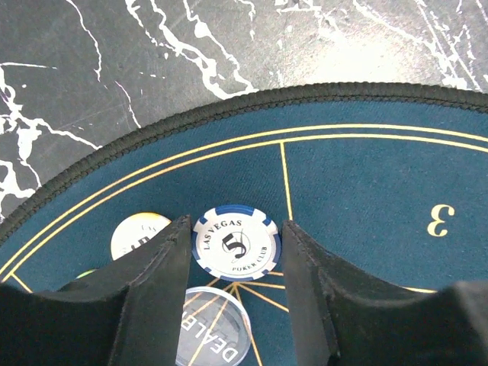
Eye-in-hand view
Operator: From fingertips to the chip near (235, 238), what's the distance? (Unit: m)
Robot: 0.008 m.
